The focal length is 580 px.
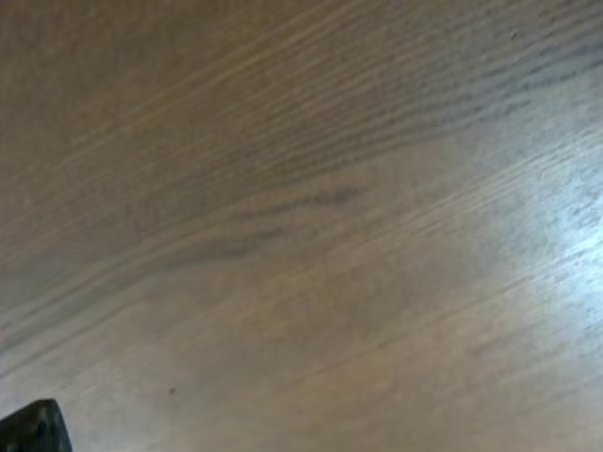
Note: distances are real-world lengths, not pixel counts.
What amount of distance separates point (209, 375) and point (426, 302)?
10.8cm

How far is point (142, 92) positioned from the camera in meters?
0.221

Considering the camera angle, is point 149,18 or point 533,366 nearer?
point 149,18

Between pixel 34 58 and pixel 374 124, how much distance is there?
12.6 cm

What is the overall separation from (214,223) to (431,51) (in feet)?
0.362

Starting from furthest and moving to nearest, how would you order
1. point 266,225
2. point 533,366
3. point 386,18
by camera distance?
point 533,366
point 266,225
point 386,18

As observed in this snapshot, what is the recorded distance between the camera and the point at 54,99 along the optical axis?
22.3 centimetres

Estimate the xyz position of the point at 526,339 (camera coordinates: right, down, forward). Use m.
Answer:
(0.108, 0.055, 0.271)

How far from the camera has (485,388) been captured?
284mm

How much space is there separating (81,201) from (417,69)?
0.468 ft

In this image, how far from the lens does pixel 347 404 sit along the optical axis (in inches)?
11.37

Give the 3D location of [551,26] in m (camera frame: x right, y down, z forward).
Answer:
(0.093, -0.074, 0.207)

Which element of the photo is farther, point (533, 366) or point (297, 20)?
point (533, 366)

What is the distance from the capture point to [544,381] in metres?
0.282

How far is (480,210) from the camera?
0.241 m

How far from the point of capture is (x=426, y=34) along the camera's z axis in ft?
0.688

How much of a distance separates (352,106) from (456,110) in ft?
0.134

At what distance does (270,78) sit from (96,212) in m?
0.091

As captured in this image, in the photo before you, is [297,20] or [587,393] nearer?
[297,20]

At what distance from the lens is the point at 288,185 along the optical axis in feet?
0.778

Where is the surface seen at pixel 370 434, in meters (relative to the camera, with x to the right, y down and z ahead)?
(0.036, 0.107, 0.298)

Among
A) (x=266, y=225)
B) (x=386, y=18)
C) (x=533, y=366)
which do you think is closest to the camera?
(x=386, y=18)

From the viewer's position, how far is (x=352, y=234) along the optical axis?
247 millimetres
